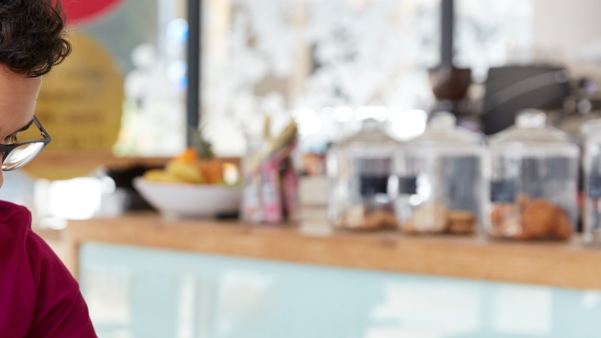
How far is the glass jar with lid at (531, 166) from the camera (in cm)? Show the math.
Opposite edges: (531, 109), (531, 239)
True span ≈ 18.7 cm
Span in the image = 239 - 109 = 130 px
Focal length ≈ 2420 px
Depth = focal length * true span / span in the image = 2420 * 18.7 / 130 = 348.1 cm
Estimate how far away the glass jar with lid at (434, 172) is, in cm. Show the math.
Opposite edges: (439, 111), (439, 233)
True span ≈ 19.1 cm
Span in the image = 233 - 111 = 122 px
Depth = focal length * true span / span in the image = 2420 * 19.1 / 122 = 378.9 cm
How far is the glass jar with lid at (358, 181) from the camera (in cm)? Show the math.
Opposite edges: (370, 118), (365, 230)
True span ≈ 18.6 cm
Span in the image = sqrt((370 - 365)^2 + (230 - 118)^2) = 112 px
Depth = focal length * true span / span in the image = 2420 * 18.6 / 112 = 401.9 cm
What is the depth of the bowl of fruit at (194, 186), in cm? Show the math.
Opposite edges: (134, 186), (239, 186)
True span ≈ 21.8 cm
Span in the image = 239 - 134 = 105 px
Depth = focal length * true span / span in the image = 2420 * 21.8 / 105 = 502.4 cm
